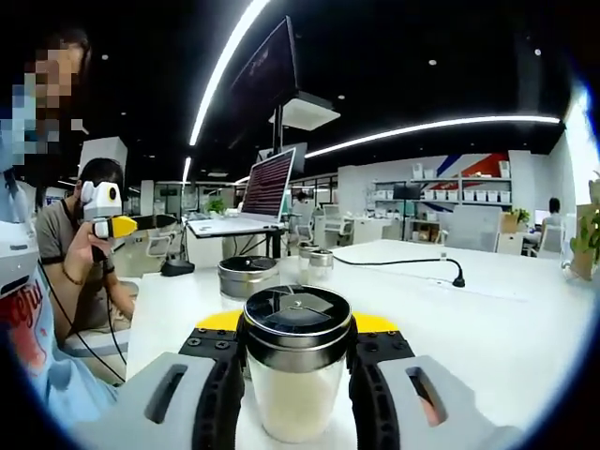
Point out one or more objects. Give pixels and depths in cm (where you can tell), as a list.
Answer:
- black cable (458, 280)
- low round metal tin (244, 274): 14.6 cm
- white table (487, 328)
- seasoning bottle (296, 374): 7.3 cm

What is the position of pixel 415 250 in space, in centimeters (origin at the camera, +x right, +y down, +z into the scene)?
(52.7, 11.9, 77.2)

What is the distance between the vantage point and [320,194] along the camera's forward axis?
5722mm

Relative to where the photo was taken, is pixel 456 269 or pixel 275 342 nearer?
pixel 275 342

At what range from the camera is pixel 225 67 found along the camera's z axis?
159.4cm

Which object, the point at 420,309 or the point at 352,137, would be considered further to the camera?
the point at 352,137

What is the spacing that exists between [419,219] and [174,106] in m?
5.861

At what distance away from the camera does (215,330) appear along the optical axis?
0.076m

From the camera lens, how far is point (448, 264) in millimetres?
519

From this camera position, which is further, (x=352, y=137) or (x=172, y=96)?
(x=352, y=137)

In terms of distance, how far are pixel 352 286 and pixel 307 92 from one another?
297.2cm

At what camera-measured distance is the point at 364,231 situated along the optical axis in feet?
11.393

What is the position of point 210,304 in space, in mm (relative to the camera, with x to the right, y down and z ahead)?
(-160, 145, 314)

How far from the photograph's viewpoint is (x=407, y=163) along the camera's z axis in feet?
14.900

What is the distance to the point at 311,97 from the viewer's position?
2.542 m

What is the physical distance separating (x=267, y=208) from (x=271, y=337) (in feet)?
1.933

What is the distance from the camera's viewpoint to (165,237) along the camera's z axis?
220.1 centimetres

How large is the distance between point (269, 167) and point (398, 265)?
0.573m
